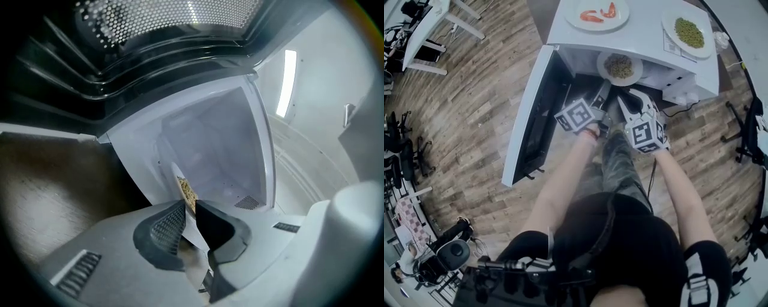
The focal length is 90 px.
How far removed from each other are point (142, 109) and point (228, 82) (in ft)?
0.395

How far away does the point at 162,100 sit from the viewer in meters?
0.095

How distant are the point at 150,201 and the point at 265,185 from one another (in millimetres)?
228

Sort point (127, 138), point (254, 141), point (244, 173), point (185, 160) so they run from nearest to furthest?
point (127, 138)
point (254, 141)
point (244, 173)
point (185, 160)

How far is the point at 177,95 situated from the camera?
9.6cm

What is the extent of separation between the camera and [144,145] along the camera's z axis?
0.349 feet

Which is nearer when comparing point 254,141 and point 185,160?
point 254,141

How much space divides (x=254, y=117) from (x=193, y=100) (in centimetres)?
10.3

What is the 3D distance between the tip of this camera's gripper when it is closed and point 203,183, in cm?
28.9

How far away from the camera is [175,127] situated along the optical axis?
1.146ft

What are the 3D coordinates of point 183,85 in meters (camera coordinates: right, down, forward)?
(-0.009, -0.070, 0.081)

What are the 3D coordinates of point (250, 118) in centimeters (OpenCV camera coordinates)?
(9.7, -5.7, 13.2)

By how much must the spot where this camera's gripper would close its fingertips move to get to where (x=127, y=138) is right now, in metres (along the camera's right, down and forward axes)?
(-0.087, -0.071, -0.013)

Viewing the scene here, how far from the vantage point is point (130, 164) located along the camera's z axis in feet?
0.338

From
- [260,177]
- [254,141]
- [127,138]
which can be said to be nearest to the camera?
[127,138]

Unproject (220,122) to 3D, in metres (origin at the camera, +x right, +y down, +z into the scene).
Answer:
(0.077, -0.084, 0.232)

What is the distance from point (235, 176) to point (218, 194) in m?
0.087

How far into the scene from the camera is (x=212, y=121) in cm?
27.5

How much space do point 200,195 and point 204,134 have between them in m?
0.244

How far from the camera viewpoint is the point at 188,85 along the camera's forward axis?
0.083 meters

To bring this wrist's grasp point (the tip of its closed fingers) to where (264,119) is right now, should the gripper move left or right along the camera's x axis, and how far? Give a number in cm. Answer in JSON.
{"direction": "right", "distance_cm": 11.8}

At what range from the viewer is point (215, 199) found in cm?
28.3

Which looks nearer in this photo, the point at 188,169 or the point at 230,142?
the point at 230,142

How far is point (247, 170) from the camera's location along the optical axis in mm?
211

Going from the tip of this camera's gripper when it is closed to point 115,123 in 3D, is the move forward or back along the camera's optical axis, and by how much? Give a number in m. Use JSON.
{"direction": "back", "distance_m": 0.032}

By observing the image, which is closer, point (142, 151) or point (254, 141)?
point (142, 151)

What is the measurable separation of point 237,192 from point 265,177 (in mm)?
135
